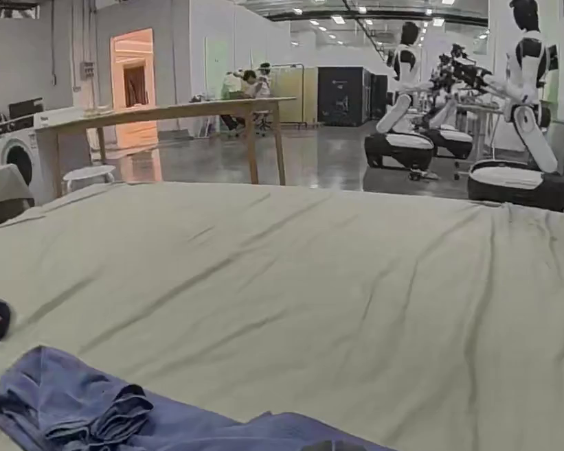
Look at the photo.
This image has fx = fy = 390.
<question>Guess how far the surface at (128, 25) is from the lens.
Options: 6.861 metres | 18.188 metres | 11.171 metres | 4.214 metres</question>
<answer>6.861 metres</answer>
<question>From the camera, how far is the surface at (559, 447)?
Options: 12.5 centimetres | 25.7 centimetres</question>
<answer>25.7 centimetres</answer>
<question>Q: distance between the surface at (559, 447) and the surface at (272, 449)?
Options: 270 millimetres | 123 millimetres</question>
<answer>270 millimetres</answer>
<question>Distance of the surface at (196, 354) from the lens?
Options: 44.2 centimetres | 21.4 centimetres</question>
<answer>44.2 centimetres</answer>
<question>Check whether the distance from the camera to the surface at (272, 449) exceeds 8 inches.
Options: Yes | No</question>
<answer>Yes</answer>
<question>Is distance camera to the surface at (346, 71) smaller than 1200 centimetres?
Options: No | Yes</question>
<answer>Yes</answer>
